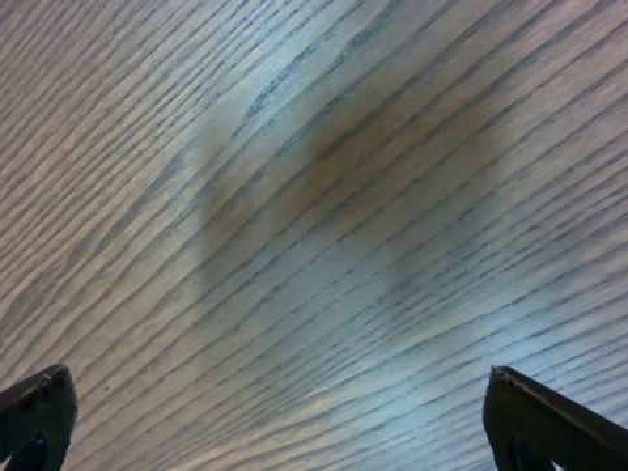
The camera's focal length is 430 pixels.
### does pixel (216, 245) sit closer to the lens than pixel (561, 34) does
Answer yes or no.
No.

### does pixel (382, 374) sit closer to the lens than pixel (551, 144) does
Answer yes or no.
No.

